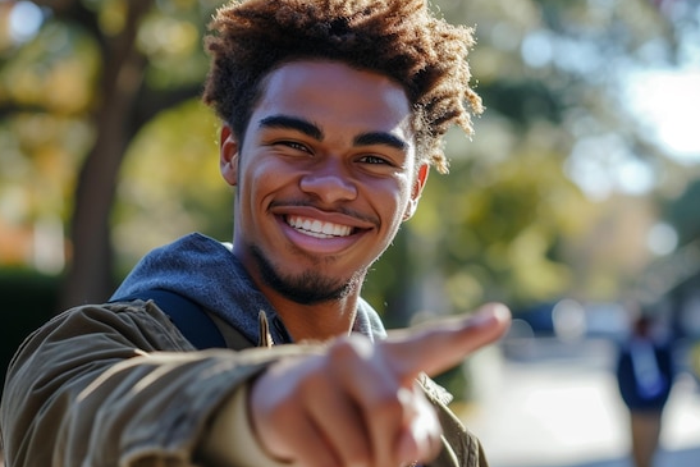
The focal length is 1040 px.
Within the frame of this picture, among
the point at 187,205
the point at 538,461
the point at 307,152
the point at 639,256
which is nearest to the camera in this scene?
the point at 307,152

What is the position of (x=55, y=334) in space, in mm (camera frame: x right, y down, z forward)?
(-436, 150, 1546)

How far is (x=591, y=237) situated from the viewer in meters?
74.2

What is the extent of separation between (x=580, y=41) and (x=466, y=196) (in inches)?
129

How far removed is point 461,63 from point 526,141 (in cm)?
1436

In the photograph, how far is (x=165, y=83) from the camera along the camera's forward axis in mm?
14128

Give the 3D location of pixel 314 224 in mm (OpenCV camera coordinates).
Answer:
(-67, -17, 1934)

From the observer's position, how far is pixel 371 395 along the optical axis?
967mm

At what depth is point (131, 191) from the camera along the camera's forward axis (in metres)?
27.5

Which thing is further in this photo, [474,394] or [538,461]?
[474,394]

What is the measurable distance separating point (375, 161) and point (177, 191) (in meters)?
26.8

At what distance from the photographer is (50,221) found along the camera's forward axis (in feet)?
96.7

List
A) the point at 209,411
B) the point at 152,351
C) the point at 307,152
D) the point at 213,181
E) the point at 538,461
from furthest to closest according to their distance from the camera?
1. the point at 213,181
2. the point at 538,461
3. the point at 307,152
4. the point at 152,351
5. the point at 209,411

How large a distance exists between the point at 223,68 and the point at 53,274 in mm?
14355

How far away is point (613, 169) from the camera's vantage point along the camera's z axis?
20901mm

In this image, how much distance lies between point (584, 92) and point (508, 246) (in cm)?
359

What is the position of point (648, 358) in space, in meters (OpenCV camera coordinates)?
(2.54, 1.07, 8.85)

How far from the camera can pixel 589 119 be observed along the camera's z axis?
58.9 feet

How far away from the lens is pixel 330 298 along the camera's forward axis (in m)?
2.04

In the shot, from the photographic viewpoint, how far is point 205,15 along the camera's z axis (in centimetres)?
1159

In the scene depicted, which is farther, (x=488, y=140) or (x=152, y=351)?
(x=488, y=140)

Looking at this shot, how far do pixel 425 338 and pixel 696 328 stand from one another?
50.8 metres

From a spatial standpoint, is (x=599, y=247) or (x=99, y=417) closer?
(x=99, y=417)
